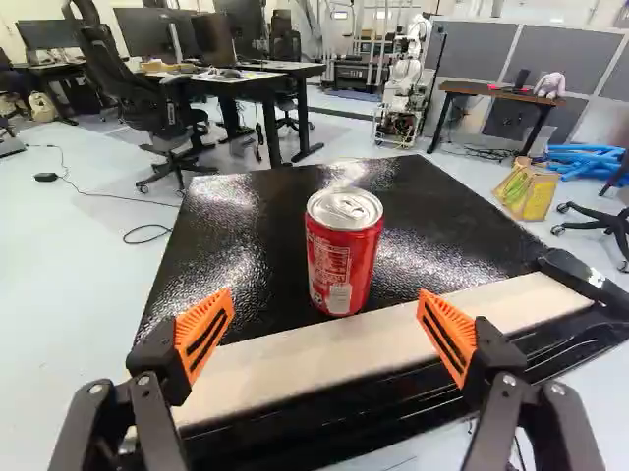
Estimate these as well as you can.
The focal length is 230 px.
Does the camera see the pale strip at (x=392, y=338) from a shorter distance than the spot at (x=533, y=127)? (Y/N) Y
If you stretched a string from the spot at (x=265, y=81) straight to the pale strip at (x=392, y=338), how long would it be? [m] Approximately 1.85 m.
Let me check the distance from the spot at (x=549, y=51) to the spot at (x=473, y=63). [m] It's about 0.67 m.
Need the closer of the spot at (x=501, y=245) and the spot at (x=473, y=63) to the camera. It's the spot at (x=501, y=245).
Find the distance between the spot at (x=549, y=51) and the camera. [m] Estimated at 2.14 m.
Is the spot at (x=336, y=105) or the spot at (x=265, y=81) the nearer one? Looks like the spot at (x=265, y=81).
